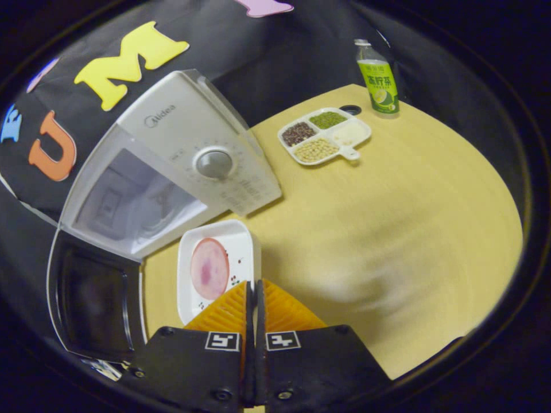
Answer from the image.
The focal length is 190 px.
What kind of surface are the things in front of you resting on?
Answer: They are on a light, wood-coloured table.
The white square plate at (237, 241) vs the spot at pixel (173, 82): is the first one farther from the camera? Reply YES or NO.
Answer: YES
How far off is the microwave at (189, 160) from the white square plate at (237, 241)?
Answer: 11.5 cm
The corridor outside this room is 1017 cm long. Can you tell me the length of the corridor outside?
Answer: 1017 cm
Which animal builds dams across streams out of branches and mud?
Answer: The beaver
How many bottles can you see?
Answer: Just one
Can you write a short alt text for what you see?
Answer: A robot gripper faces an open microwave, with a white tray, a divided dish and a bottle nearby.
